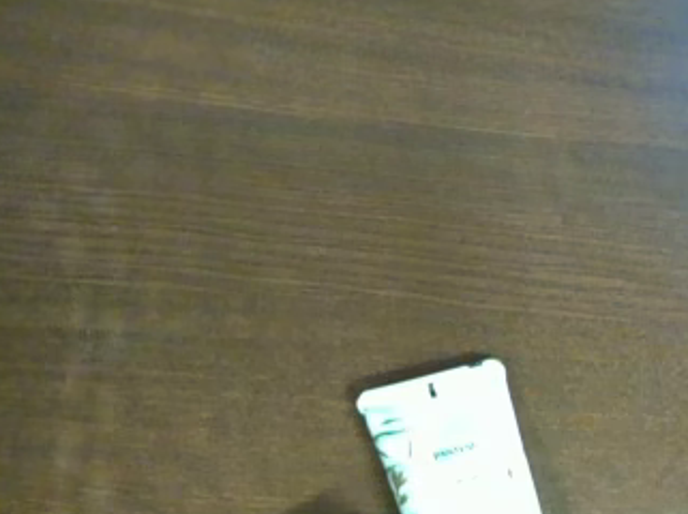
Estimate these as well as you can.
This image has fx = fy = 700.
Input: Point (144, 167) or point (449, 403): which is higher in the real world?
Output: Point (449, 403)
